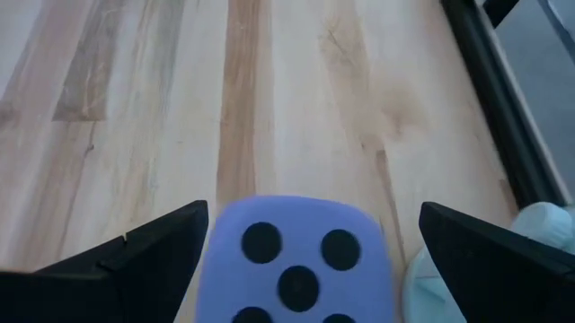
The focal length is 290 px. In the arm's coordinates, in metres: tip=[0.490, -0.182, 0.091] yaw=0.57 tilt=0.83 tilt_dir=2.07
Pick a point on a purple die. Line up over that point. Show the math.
Purple die: pixel (296, 261)
Where the gripper would land: (309, 224)
Error right in the picture ≈ -0.006 m
Error up in the picture ≈ -0.014 m
Picture right, in the arm's axes = (cos(yaw), sin(yaw)) = (cos(0.57), sin(0.57)) = (0.842, 0.540)
Picture up, in the arm's axes = (-sin(yaw), cos(yaw)) = (-0.540, 0.842)
Move = error right × picture right + error up × picture up = -0.006 × (0.842, 0.540) + (-0.014) × (-0.540, 0.842) = (0.003, -0.015) m
Target = tip + move = (0.490, -0.182) + (0.003, -0.015) = (0.493, -0.197) m
Distance to move = √(0.003² + (-0.015)²) = 0.015 m
Already lined up (within 0.02 m)? 0.015 < 0.02, so yes
